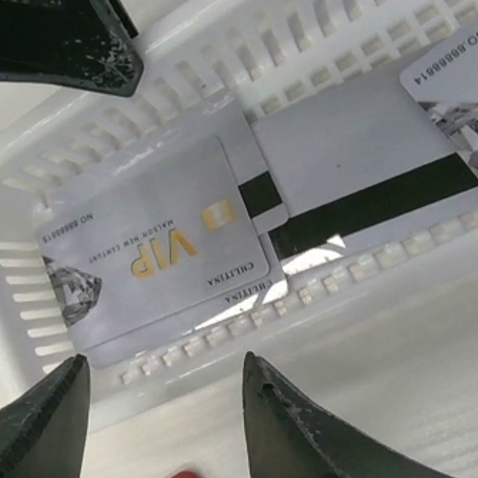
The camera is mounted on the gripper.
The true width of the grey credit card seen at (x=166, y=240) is 55 millimetres.
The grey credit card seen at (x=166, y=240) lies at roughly 214 millimetres from the camera.
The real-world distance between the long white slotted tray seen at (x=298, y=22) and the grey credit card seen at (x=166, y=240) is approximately 90 millimetres.
